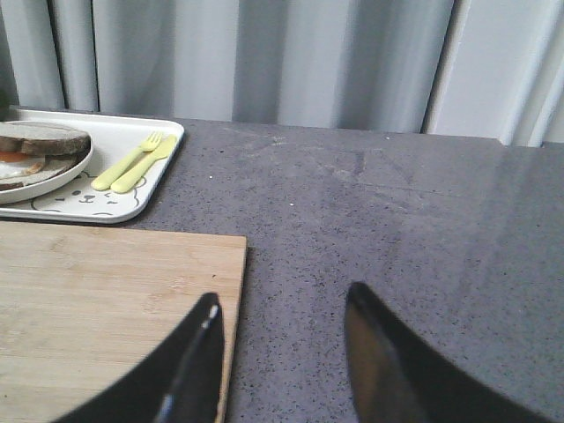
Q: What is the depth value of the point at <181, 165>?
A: Along the camera's viewing axis, the point at <181, 165> is 58 centimetres out.
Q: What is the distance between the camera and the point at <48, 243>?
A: From the viewpoint of this photo, the point at <48, 243> is 40 centimetres away.
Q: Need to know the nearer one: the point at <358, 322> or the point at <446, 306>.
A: Comparing the point at <358, 322> and the point at <446, 306>, the smaller distance from the camera belongs to the point at <358, 322>.
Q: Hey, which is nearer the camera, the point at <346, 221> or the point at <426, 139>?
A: The point at <346, 221> and the point at <426, 139> differ in depth, and the closer of them is the point at <346, 221>.
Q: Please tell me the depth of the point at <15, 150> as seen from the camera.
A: The camera sees the point at <15, 150> at a depth of 49 centimetres.
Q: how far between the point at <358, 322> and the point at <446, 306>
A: The estimated distance from the point at <446, 306> to the point at <358, 322> is 32 centimetres.
